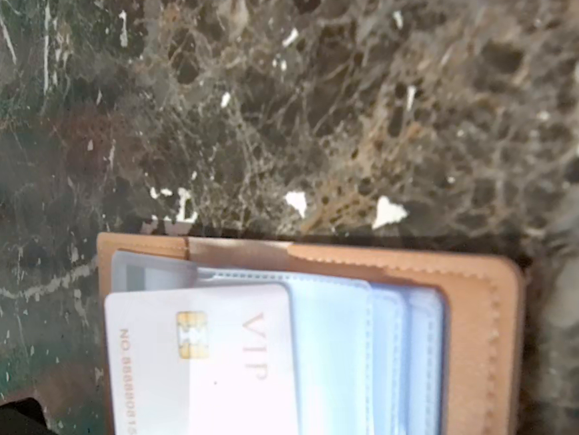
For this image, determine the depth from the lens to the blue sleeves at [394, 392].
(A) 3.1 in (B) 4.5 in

(A) 3.1 in

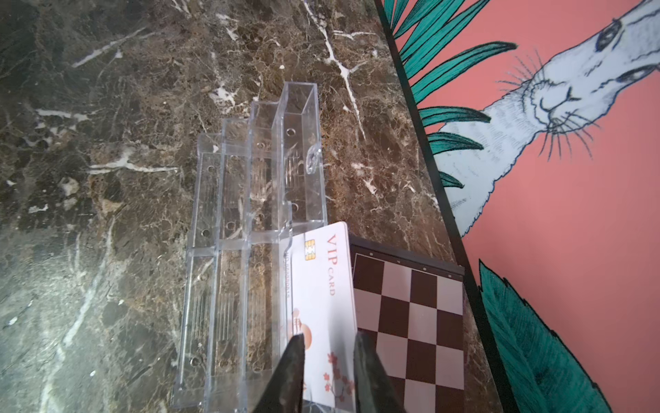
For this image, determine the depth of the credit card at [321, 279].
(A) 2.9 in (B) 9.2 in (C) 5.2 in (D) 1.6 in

(C) 5.2 in

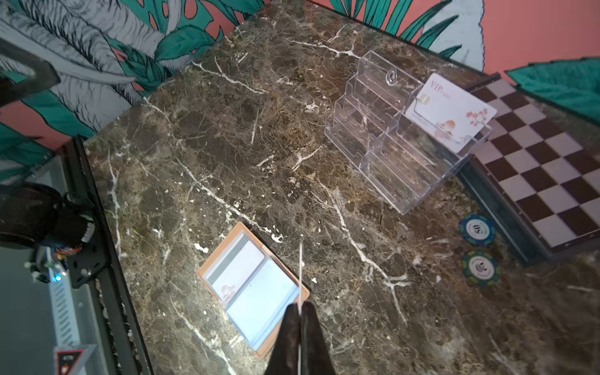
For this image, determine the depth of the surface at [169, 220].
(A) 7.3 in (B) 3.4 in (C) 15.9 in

(C) 15.9 in

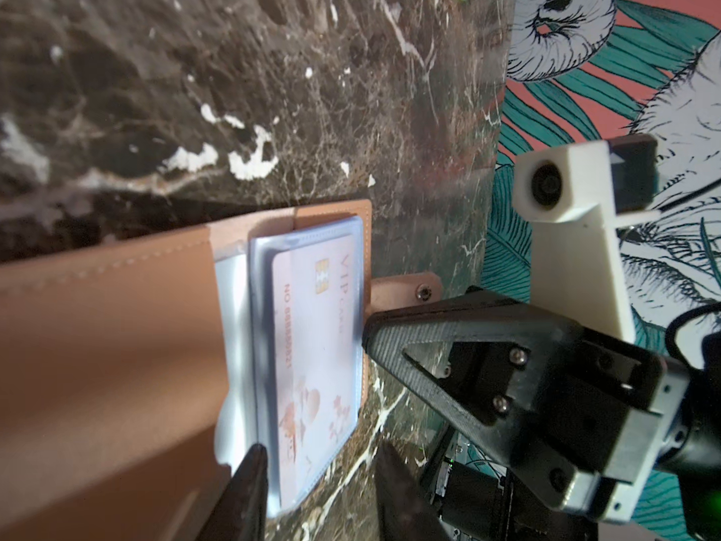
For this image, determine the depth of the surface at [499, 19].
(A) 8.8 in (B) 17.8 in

(B) 17.8 in

